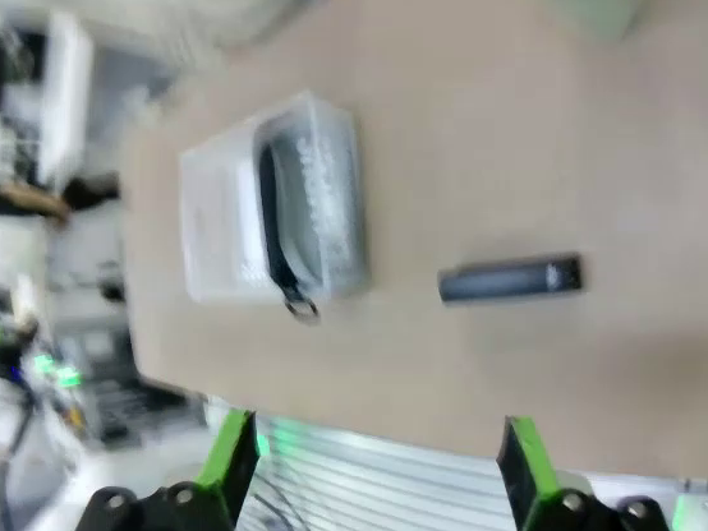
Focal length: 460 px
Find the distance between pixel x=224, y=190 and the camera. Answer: approx. 68.1 cm
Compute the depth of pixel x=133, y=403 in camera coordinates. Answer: approx. 226.6 cm
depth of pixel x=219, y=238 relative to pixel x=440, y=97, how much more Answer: approx. 23.3 cm
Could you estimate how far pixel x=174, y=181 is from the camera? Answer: approx. 82.3 cm
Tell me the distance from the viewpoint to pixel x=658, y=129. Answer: approx. 30.2 cm
